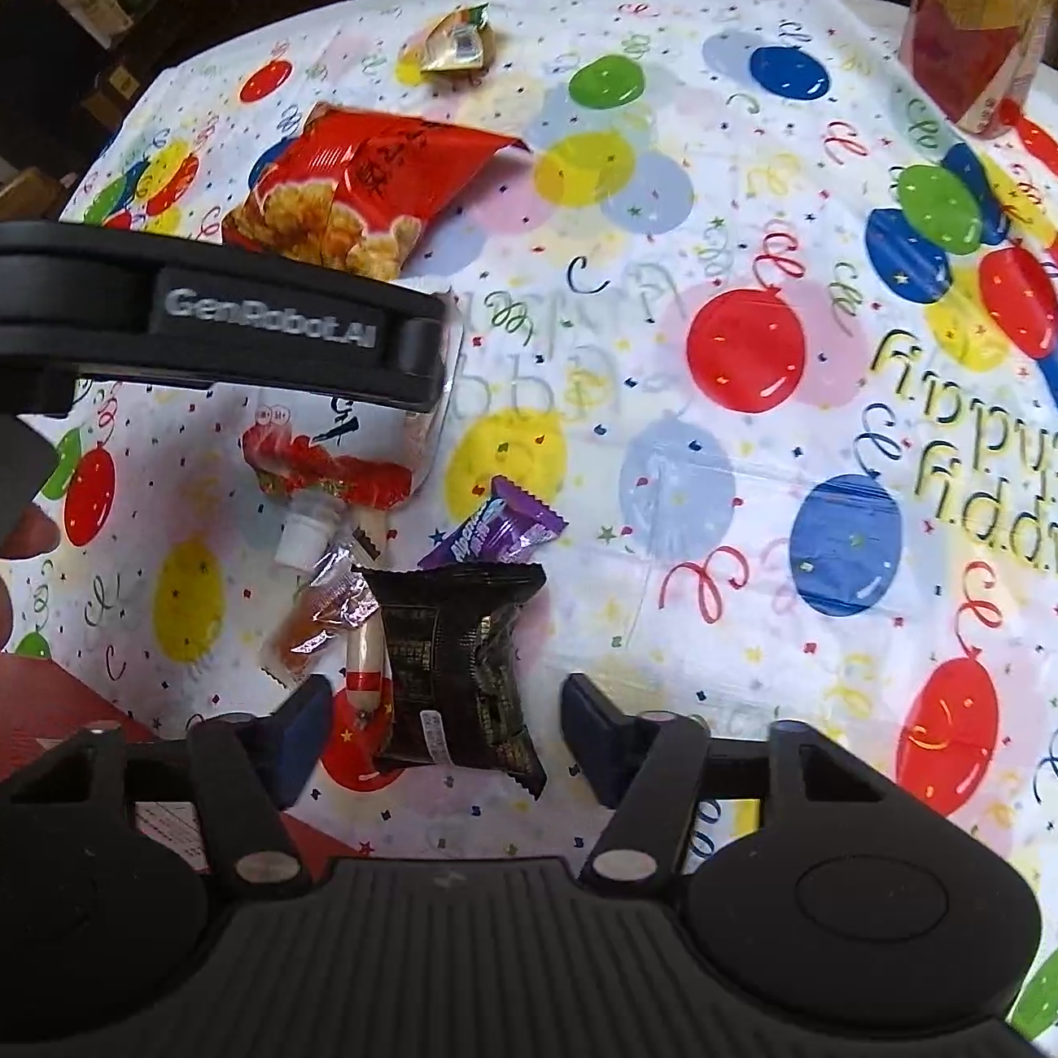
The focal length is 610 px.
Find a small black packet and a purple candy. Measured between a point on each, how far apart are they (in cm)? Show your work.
Small black packet: at (446, 618), depth ~ 17.0 cm
Purple candy: at (509, 523), depth ~ 19.4 cm
Gap in the image plane ~ 3.4 cm
Depth gap = 19.4 - 17.0 = 2.4 cm
Total distance = sqrt(gap in the image plane**2 + depth gap**2) = sqrt(3.4**2 + 2.4**2) = 4.2 cm
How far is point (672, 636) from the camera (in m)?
0.17
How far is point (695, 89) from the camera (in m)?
0.21
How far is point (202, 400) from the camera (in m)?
0.26
